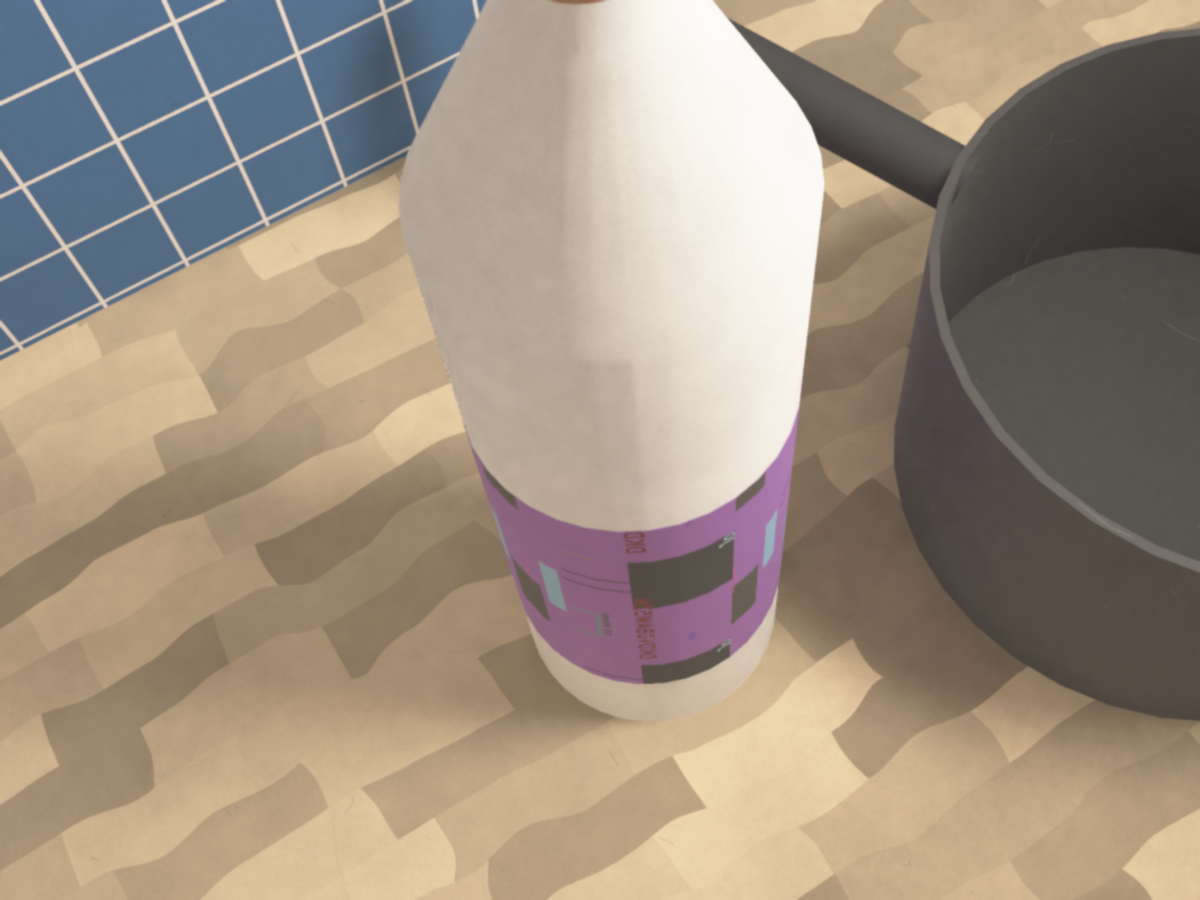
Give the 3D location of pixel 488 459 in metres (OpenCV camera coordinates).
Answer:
(-0.027, 0.002, 0.331)

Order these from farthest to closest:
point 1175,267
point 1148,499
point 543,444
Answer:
point 1175,267 > point 1148,499 > point 543,444

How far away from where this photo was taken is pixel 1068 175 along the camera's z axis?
1.619 feet

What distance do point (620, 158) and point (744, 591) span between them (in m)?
0.183

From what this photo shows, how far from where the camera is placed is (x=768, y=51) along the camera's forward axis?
43.6 cm

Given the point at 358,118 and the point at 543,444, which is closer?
the point at 543,444

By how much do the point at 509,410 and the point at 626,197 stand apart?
0.065 metres

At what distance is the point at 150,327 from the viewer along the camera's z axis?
1.833 feet

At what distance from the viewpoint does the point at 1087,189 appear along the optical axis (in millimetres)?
504

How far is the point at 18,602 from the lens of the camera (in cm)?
50.4

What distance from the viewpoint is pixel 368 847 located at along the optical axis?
1.484 feet

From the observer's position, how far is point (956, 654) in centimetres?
46.9

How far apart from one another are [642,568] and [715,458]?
5.3 centimetres

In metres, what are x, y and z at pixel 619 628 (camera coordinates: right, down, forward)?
(0.006, 0.051, 0.389)

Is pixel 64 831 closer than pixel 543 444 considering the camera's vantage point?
No

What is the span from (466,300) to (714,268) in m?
0.049

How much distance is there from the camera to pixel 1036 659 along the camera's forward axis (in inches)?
17.99

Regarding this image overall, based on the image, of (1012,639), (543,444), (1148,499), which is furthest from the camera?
(1148,499)

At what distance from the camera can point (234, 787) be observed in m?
0.465

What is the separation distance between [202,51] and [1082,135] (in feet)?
1.032

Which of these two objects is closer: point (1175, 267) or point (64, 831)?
point (64, 831)

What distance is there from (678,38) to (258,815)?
0.325m

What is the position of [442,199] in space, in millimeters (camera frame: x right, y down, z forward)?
(-30, -48, 262)
